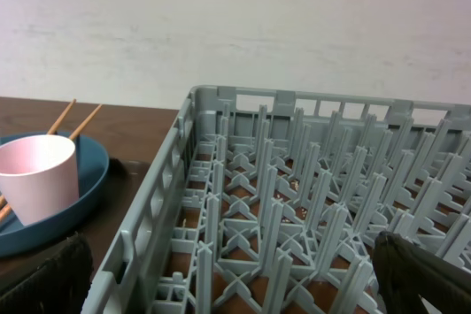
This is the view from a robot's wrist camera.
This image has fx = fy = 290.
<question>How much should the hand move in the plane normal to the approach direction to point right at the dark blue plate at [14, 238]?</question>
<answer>18.6 centimetres left; 10.0 centimetres down</answer>
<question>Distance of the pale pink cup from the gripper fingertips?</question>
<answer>Roughly 29.5 centimetres</answer>
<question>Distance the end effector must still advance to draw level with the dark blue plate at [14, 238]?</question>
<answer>Roughly 12.3 centimetres</answer>
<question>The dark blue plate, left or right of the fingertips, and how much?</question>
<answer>18.6 centimetres left</answer>
